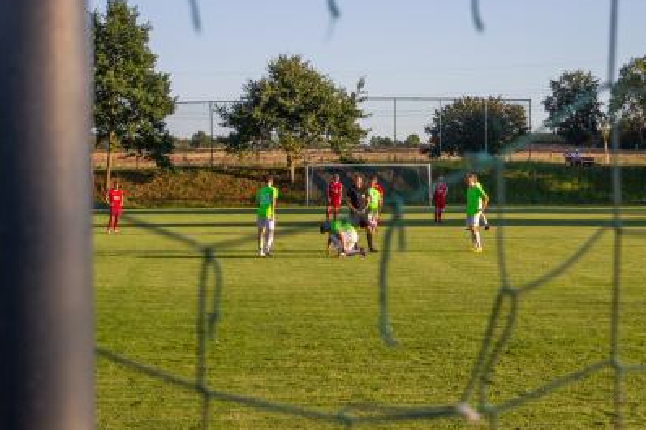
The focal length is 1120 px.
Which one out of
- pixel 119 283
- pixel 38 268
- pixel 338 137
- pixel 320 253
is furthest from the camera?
pixel 338 137

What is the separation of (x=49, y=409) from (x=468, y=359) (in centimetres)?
656

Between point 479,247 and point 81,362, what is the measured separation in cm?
1671

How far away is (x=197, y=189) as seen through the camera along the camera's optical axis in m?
41.8

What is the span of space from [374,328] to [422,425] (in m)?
3.45

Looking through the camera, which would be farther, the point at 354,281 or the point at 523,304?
the point at 354,281

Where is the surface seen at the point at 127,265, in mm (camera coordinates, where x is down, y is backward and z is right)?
(681, -15237, -2648)

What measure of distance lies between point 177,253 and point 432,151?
822 centimetres

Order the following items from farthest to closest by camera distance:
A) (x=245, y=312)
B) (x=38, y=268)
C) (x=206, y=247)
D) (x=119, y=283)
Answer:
(x=119, y=283) → (x=245, y=312) → (x=206, y=247) → (x=38, y=268)

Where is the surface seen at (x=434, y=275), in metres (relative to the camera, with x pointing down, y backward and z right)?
(0.73, -13.61, 1.35)

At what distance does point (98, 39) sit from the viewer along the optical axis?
6.67 meters

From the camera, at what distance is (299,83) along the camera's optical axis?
69.2ft

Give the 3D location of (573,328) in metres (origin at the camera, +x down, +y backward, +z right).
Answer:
(0.92, -9.05, 2.02)

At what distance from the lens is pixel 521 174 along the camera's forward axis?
26.4m

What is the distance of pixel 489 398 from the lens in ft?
20.6

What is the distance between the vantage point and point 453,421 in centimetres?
572

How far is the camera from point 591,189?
90.3 feet

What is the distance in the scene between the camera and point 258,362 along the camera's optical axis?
294 inches

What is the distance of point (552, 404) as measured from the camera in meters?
6.10

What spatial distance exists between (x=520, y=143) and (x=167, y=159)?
35.4 meters

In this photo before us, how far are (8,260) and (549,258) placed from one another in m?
15.1

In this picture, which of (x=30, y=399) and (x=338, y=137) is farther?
(x=338, y=137)

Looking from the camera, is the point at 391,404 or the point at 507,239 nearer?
the point at 391,404
